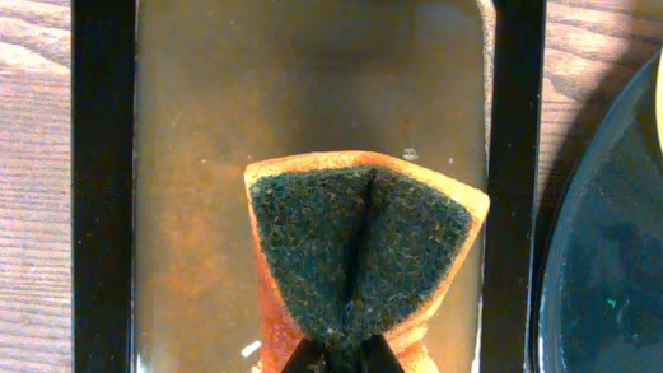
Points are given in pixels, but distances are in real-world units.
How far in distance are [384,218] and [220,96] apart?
0.138 metres

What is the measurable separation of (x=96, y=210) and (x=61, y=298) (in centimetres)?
6.6

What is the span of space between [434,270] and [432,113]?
13.0 centimetres

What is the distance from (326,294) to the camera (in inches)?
3.34

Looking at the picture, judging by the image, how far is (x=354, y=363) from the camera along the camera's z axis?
0.266 feet

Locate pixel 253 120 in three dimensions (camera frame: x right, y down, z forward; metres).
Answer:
(-0.037, -0.032, 0.202)

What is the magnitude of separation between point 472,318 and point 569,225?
0.216ft

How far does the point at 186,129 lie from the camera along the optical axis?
0.661 feet

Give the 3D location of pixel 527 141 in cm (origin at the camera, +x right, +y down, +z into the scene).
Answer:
(8.2, -1.9, 17.1)

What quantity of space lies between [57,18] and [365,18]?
0.489 feet

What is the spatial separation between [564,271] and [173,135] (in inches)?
8.04

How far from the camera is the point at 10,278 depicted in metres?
0.206

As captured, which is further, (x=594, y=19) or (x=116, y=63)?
(x=594, y=19)

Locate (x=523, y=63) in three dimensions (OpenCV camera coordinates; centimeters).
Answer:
(8.3, -5.3, 17.8)

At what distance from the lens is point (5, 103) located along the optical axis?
205 millimetres

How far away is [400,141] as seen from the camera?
0.202 metres

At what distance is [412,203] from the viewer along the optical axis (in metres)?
0.090

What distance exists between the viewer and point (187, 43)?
201 millimetres

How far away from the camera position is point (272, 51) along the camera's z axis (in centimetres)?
20.2
